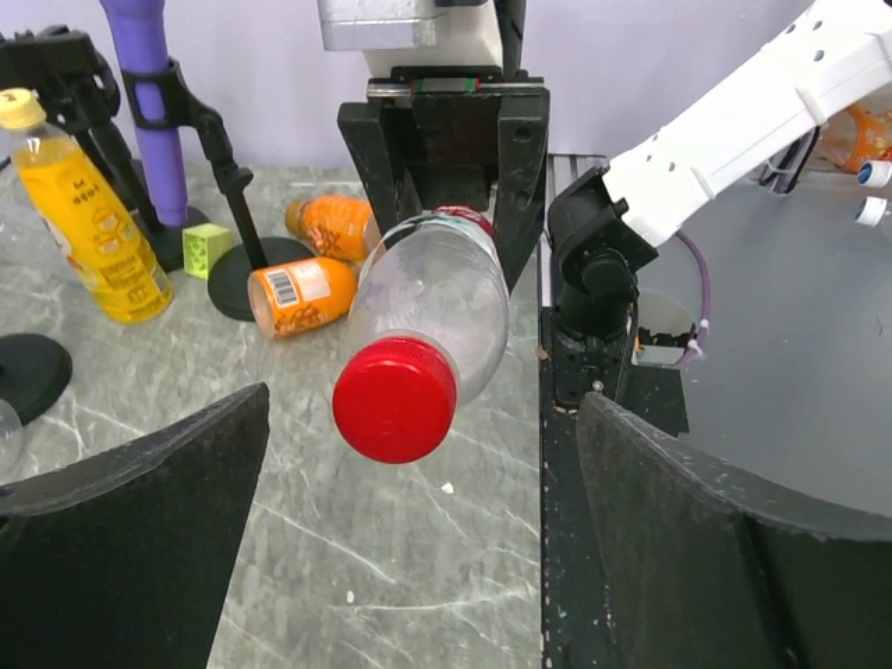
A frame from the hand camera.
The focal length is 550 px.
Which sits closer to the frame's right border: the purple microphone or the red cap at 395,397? the red cap
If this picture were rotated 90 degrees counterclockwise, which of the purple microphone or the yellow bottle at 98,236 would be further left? the purple microphone
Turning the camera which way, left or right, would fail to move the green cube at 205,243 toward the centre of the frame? right
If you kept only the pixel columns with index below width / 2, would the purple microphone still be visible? yes
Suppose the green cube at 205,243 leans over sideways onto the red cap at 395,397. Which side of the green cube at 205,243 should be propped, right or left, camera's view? right
